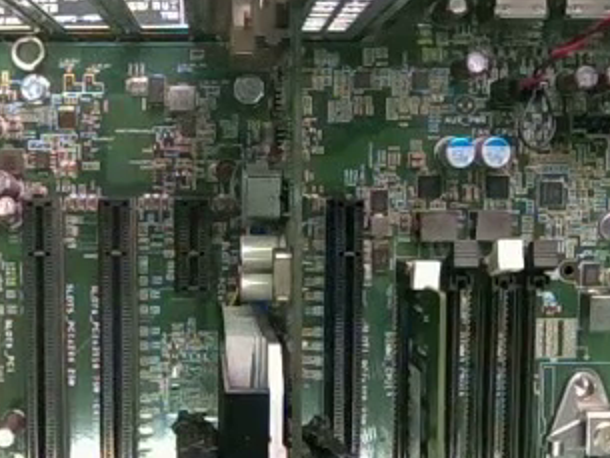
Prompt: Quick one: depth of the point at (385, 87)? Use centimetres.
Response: About 22 centimetres

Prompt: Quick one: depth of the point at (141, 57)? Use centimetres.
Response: About 21 centimetres

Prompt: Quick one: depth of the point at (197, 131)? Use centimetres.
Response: About 21 centimetres

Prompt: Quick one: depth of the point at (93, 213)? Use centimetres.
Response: About 21 centimetres

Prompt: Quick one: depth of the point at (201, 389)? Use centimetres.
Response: About 22 centimetres

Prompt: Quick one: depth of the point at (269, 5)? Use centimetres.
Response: About 16 centimetres

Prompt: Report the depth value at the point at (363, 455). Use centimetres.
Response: About 22 centimetres

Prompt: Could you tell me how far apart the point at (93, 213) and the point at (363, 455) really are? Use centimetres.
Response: About 10 centimetres

